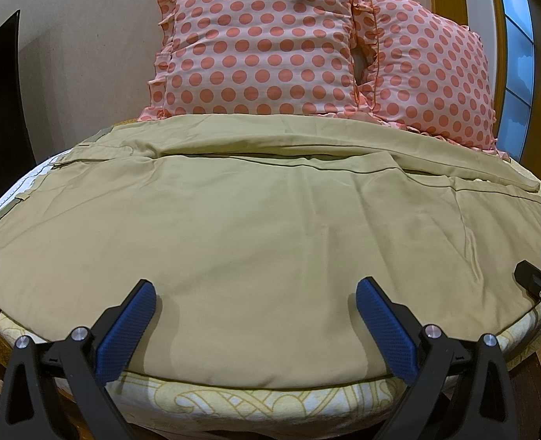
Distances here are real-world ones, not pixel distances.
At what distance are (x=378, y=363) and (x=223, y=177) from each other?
0.191 meters

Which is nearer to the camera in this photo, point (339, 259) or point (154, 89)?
point (339, 259)

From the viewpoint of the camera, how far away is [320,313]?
0.107 meters

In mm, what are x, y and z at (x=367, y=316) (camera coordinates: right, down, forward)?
(44, 43, 95)

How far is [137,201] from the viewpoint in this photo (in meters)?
0.175

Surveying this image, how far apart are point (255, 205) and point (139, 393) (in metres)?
0.148

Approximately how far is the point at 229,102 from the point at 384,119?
0.336 metres

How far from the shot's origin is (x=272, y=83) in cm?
41.5

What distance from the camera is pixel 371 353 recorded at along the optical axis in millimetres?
87

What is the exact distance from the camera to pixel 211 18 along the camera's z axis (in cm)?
36.3

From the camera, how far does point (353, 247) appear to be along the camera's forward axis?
0.471ft

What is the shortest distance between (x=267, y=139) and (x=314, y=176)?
7.1cm

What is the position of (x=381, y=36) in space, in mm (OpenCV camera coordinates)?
(276, -438, 408)

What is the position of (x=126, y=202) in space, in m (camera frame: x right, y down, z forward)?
(-0.119, -0.014, 0.173)

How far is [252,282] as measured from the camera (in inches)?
4.85

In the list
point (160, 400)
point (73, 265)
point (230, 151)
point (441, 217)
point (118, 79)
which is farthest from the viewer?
point (118, 79)

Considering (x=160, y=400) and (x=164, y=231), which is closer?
(x=160, y=400)

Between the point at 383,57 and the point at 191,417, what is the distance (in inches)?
25.82

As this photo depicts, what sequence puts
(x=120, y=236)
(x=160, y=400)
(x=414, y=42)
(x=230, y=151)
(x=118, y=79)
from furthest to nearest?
(x=118, y=79) → (x=414, y=42) → (x=230, y=151) → (x=120, y=236) → (x=160, y=400)

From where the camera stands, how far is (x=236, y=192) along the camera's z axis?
0.197 m

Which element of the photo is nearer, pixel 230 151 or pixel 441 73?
pixel 230 151

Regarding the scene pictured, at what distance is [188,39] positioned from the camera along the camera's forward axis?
0.384m

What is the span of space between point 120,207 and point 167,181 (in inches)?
1.97
